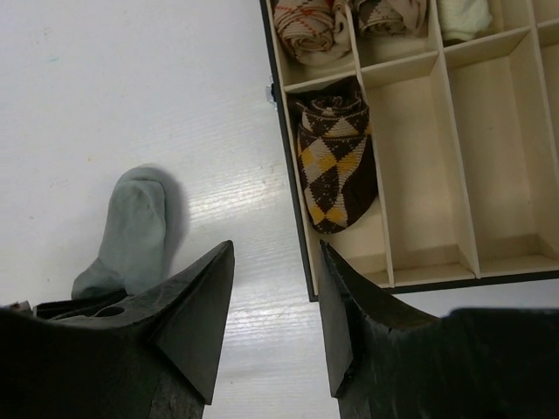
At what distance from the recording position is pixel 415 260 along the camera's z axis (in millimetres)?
289

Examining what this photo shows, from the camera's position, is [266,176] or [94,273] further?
[94,273]

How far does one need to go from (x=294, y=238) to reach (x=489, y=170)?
0.172 m

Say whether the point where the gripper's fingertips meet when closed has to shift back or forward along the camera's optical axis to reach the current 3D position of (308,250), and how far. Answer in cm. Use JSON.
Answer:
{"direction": "forward", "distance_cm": 12.1}

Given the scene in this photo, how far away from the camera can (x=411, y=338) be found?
4.3cm

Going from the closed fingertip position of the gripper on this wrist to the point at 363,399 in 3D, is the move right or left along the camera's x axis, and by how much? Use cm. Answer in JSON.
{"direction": "right", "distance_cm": 2.1}

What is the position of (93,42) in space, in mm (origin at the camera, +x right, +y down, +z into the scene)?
(-207, -177, 364)

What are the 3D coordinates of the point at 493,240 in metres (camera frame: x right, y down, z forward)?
(0.165, 0.026, 0.273)

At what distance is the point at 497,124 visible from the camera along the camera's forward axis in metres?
0.268

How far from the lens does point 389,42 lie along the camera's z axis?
284 mm

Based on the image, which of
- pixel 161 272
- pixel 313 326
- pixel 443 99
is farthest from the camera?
pixel 161 272

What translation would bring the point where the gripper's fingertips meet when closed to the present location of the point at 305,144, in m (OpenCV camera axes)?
(0.019, -0.065, 0.102)

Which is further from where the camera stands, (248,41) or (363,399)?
(248,41)

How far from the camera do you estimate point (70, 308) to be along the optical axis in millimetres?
319

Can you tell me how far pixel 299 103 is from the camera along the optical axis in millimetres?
256

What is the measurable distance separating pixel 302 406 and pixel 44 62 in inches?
18.08

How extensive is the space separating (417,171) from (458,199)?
4.2 cm

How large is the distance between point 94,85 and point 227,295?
337 mm

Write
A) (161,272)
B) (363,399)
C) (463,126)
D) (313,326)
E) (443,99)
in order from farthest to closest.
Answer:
(161,272) → (313,326) → (463,126) → (443,99) → (363,399)

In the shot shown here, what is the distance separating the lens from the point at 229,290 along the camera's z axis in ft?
0.465

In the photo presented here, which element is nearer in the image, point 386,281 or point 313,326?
point 386,281

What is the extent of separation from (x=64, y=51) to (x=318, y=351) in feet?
1.362

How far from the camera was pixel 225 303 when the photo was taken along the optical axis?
134 millimetres

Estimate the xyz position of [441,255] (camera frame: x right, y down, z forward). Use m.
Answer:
(0.129, 0.039, 0.284)

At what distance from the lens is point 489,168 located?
0.271m

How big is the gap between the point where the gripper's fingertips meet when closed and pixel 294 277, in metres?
0.178

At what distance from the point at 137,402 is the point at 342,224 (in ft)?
0.725
